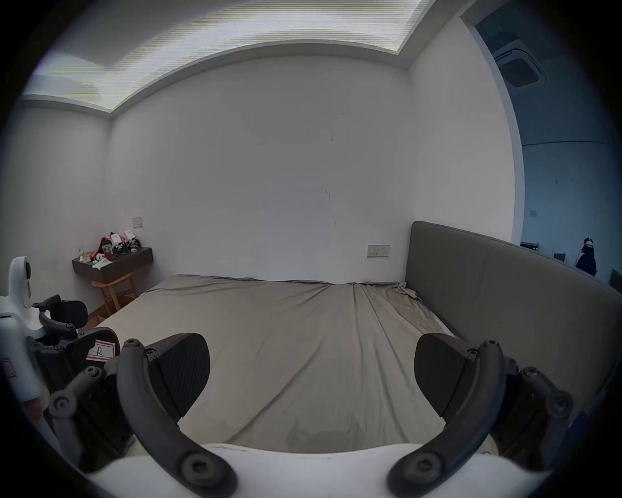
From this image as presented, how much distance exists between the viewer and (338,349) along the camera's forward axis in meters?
0.70

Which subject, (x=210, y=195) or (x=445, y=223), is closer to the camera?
(x=445, y=223)

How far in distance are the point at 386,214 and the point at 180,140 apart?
1789 mm

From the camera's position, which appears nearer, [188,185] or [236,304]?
[236,304]

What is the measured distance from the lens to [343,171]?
1205mm

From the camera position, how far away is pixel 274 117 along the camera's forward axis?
110.1cm

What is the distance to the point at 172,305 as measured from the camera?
35.89 inches

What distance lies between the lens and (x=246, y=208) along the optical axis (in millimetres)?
1271

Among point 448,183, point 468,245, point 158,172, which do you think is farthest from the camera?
point 158,172

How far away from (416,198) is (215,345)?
1583 mm

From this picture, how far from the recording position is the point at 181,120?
3.490 ft

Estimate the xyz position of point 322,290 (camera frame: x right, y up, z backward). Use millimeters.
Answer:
(82, -286, -1280)

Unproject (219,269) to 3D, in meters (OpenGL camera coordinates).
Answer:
(-0.751, -0.165, -1.388)

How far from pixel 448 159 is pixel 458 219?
14.80 inches

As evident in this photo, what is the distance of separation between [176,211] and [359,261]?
1560 millimetres

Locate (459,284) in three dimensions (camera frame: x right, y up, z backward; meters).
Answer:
(0.746, -0.176, -0.721)

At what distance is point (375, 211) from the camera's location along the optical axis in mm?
1272

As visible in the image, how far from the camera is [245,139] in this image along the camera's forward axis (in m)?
1.14

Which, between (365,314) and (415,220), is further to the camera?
(415,220)

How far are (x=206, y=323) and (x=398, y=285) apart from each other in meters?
1.31

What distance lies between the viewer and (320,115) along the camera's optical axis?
1.10 m

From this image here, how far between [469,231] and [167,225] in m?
2.16

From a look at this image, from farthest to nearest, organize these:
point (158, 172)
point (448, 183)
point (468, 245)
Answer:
point (158, 172) → point (448, 183) → point (468, 245)
